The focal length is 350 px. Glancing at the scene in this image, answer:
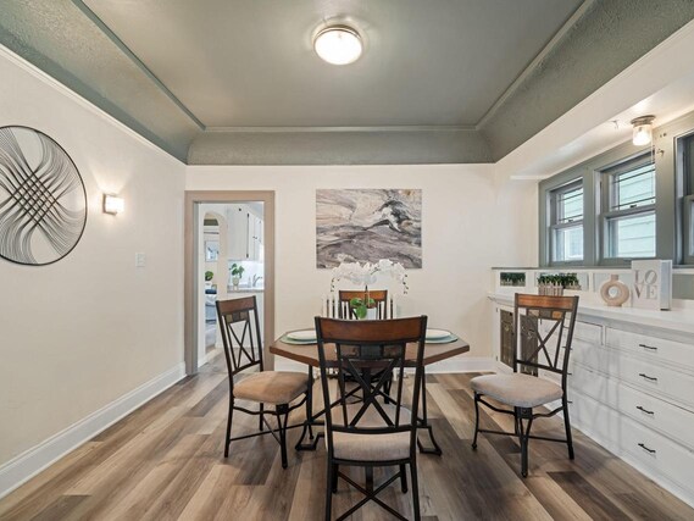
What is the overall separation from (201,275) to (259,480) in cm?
281

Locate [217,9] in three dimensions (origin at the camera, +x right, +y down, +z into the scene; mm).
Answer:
(-787, -1532, 2111)

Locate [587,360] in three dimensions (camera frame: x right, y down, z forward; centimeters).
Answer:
(174, 72, 248)

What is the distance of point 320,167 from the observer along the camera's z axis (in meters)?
4.09

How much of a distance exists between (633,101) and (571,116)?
62 centimetres

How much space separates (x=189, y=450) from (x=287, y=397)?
0.86m

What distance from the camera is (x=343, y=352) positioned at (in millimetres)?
1784

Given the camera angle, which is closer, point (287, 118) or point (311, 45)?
point (311, 45)

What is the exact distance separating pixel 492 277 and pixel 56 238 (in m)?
4.04

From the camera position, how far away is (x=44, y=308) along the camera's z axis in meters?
2.17

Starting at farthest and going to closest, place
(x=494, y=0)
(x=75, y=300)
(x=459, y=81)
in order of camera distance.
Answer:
(x=459, y=81) → (x=75, y=300) → (x=494, y=0)

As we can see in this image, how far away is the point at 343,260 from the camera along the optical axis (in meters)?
4.02

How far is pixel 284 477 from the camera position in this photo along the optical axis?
2.06 metres

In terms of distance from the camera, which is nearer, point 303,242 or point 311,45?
point 311,45

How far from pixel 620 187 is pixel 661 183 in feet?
2.03

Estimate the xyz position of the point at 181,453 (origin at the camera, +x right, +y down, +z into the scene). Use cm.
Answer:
(-112, 130, 235)

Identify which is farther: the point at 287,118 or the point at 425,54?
the point at 287,118

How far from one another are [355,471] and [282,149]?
3328 mm

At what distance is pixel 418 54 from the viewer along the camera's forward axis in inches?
100

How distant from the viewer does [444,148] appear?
404 cm

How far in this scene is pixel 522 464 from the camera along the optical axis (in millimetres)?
2045

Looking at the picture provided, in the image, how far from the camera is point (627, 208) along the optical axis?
289cm

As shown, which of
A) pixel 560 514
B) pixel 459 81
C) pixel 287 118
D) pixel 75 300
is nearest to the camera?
pixel 560 514
